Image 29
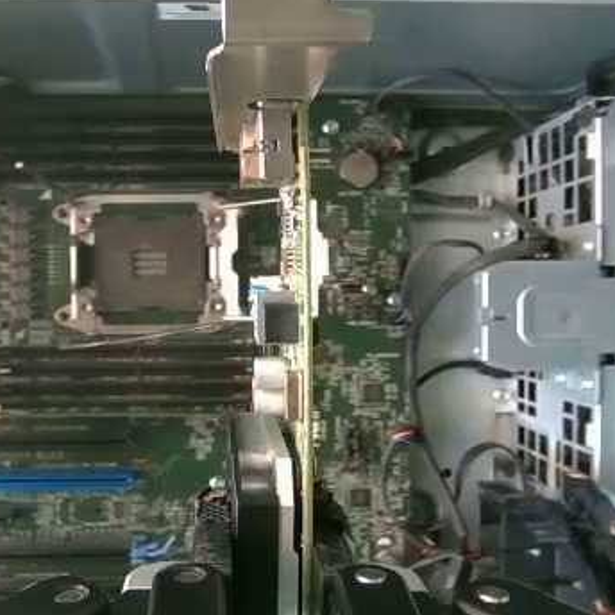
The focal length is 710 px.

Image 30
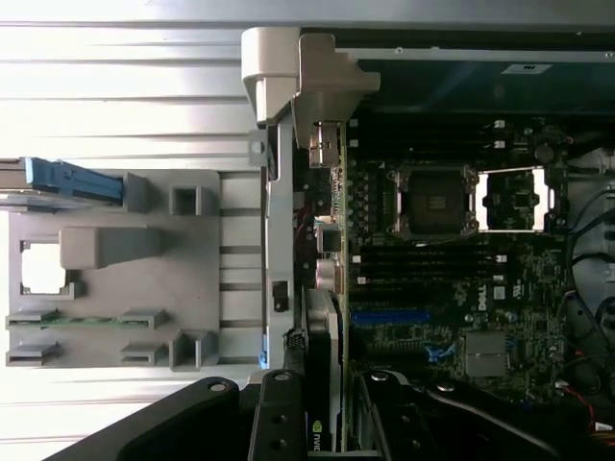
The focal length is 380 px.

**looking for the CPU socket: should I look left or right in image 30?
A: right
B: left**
A

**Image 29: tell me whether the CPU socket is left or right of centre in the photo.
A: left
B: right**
A

